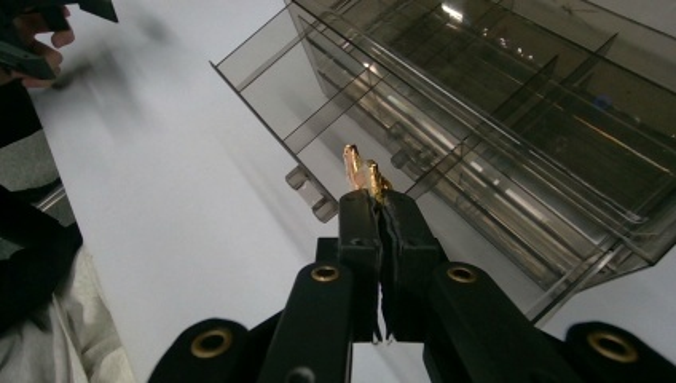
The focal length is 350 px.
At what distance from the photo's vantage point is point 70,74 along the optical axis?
0.436 m

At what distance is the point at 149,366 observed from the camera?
256 mm

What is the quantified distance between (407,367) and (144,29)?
0.477 meters

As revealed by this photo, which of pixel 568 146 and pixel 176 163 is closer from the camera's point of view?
pixel 568 146

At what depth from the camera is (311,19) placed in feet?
0.716

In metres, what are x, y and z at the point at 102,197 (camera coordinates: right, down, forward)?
(-0.229, 0.006, 0.336)

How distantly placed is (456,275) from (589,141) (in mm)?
221

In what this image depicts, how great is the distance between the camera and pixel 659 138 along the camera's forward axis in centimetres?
21.8

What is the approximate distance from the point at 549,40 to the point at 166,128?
0.345m

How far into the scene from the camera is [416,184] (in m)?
0.163

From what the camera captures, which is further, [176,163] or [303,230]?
[176,163]

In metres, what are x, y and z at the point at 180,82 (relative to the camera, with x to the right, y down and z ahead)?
(-0.170, -0.118, 0.374)

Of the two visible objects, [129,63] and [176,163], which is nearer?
[176,163]

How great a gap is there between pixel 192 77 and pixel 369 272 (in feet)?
1.205

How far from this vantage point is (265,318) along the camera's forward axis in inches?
9.72

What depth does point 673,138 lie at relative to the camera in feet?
0.707

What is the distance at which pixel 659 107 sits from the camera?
217mm

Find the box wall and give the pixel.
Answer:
(493,102)
